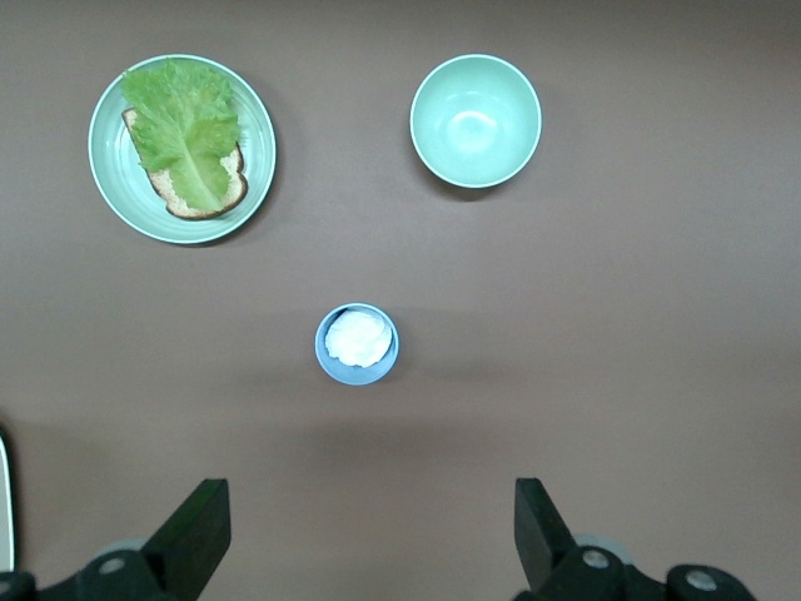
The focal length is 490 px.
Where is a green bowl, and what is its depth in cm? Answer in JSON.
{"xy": [477, 115], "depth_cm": 53.2}
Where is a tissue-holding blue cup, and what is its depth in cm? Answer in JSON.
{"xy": [348, 374], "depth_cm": 53.8}
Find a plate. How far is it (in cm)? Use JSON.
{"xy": [123, 184], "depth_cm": 53.0}
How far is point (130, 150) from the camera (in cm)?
53.0
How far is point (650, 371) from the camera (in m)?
0.573
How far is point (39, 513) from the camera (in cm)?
57.3
